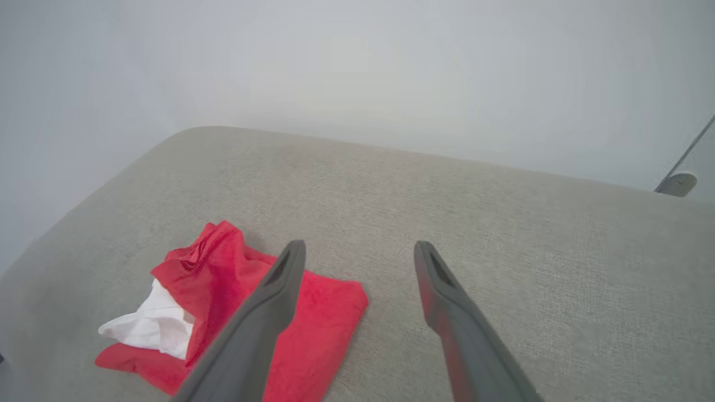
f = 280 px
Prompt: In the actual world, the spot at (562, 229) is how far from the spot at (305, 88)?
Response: Around 22.6 inches, point to point.

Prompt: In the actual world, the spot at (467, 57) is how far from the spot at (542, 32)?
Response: Around 4.3 inches, point to point.

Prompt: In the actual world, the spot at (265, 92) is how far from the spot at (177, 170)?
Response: Around 11.9 inches, point to point.

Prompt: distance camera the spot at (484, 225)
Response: 12.4 inches or so.

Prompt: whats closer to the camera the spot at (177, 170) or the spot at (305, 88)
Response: The spot at (177, 170) is closer to the camera.

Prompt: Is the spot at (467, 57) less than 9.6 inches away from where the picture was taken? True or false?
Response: false

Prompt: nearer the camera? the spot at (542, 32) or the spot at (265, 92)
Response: The spot at (542, 32) is in front.

